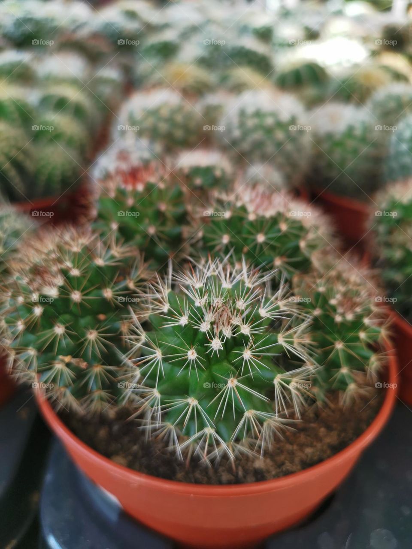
estimated width of the cactus crown at (x=216, y=360) = 5 centimetres
the pot rim at (x=246, y=486) depth estimate = 16 centimetres
the cactus crown at (x=216, y=360) observed depth = 16 centimetres
depth to the green plant at (x=264, y=229) = 20 centimetres
